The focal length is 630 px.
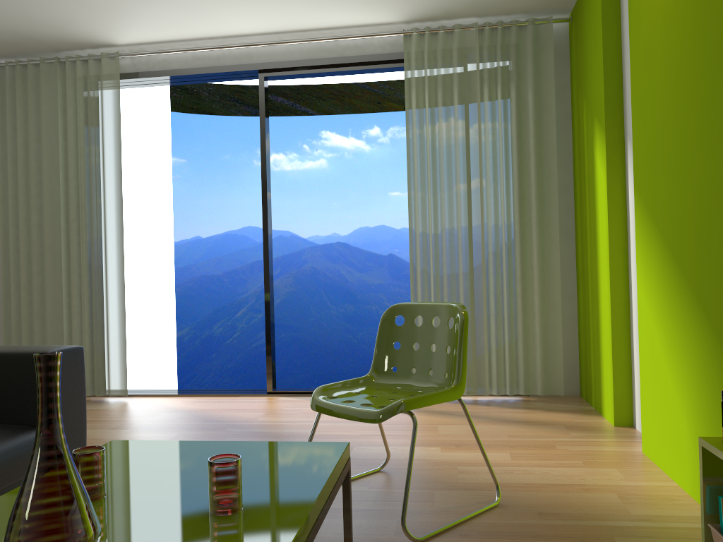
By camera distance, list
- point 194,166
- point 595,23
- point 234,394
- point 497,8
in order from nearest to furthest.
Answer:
point 595,23, point 497,8, point 234,394, point 194,166

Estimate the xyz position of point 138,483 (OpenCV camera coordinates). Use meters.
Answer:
(-0.58, 0.56, 1.64)

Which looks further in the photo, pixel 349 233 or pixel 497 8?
pixel 349 233

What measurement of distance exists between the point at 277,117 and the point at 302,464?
972 centimetres

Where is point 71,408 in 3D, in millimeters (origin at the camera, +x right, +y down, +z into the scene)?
(-1160, 552, 2506)

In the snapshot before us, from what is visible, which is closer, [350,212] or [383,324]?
[383,324]

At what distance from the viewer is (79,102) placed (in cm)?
471

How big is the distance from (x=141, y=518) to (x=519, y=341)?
3299 millimetres

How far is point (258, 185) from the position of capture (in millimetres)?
10809

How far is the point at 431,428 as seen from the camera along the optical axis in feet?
11.6

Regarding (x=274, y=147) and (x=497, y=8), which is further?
(x=274, y=147)

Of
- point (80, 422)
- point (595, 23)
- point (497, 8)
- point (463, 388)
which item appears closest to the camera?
point (463, 388)

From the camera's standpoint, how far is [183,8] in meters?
4.04

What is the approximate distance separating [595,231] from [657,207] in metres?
1.12

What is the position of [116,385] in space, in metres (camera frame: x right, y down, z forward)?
(-1.82, 0.86, 4.67)

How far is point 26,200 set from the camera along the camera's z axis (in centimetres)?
480

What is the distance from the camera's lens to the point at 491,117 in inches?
169

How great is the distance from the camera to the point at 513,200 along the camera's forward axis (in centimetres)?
432

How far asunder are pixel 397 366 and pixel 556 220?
2.12 m

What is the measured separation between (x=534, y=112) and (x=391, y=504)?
115 inches

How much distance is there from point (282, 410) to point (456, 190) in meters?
1.91

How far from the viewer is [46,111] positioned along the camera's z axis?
475 cm

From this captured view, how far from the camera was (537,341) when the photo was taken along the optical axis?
4.26m
